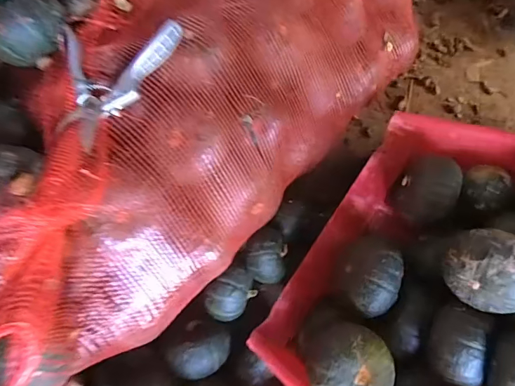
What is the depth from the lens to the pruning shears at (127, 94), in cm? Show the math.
Opposite edges: (176, 21), (83, 148)
Physical size across the view ≈ 18.8 cm
Size in the image = sqrt((176 - 83)^2 + (148 - 21)^2) = 157 px
Focal length ≈ 400 px
Depth = focal length * physical size / size in the image = 400 * 18.8 / 157 = 47.9 cm
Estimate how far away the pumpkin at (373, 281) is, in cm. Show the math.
Opposite edges: (369, 235), (368, 318)
Physical size across the view ≈ 11.3 cm
Size in the image = sqrt((369 - 368)^2 + (318 - 235)^2) = 83 px
Depth = focal length * physical size / size in the image = 400 * 11.3 / 83 = 54.5 cm
